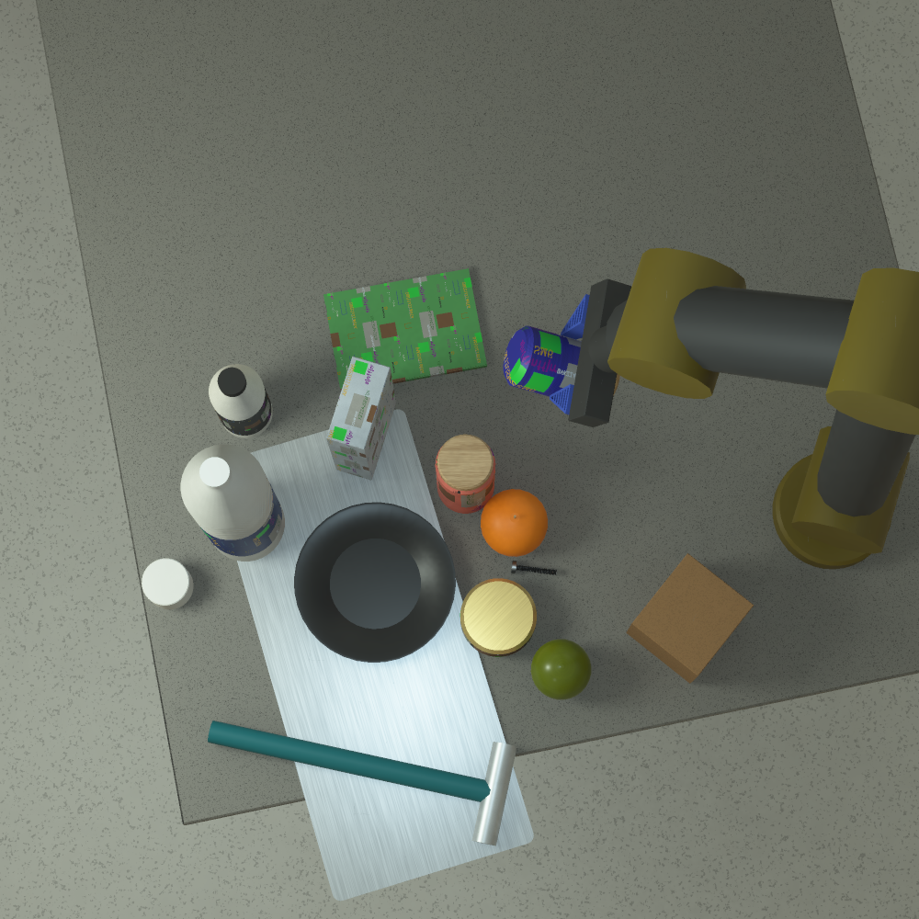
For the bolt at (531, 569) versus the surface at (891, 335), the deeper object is the bolt at (531, 569).
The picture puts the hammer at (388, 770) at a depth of 2.39 meters.
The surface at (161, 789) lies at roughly 3.34 meters from the camera.
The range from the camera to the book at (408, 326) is 2.51 meters.
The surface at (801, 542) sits 2.43 meters from the camera.
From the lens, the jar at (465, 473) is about 2.33 meters away.
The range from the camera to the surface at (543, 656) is 2.38 meters.
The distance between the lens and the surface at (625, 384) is 2.50 meters.
